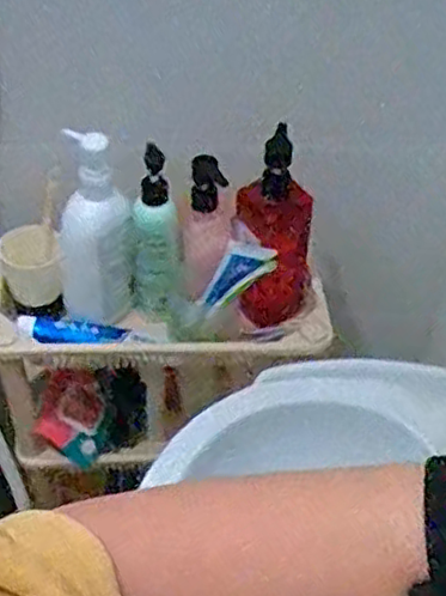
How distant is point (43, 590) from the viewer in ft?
0.783

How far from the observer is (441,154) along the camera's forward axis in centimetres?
103.3

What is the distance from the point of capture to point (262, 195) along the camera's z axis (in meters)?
0.857

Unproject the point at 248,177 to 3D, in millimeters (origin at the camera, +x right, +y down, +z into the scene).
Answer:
(27, -128, 842)

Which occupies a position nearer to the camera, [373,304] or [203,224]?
[203,224]

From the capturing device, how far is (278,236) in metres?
0.894

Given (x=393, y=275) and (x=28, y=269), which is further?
(x=393, y=275)

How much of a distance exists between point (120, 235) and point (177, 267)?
77mm

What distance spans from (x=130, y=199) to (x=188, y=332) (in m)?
0.161

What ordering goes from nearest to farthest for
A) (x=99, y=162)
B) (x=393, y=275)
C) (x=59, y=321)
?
1. (x=99, y=162)
2. (x=59, y=321)
3. (x=393, y=275)

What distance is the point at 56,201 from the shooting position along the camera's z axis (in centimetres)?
88.3

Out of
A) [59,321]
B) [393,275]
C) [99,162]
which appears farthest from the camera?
[393,275]

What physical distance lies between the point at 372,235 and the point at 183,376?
358 millimetres

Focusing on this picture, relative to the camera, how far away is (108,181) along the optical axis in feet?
2.768

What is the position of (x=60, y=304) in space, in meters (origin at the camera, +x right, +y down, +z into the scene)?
(-0.200, 0.008, 0.954)

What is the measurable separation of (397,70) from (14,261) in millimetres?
518

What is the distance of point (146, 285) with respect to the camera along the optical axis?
0.936 m

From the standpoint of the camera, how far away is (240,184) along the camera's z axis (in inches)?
33.18

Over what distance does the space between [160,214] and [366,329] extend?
0.467 m

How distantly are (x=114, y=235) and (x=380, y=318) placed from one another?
488 millimetres

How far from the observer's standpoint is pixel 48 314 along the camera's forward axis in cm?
95.5

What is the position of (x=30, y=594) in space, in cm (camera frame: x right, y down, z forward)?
(-6.0, 9.2, 23.7)

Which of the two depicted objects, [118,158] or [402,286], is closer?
[118,158]
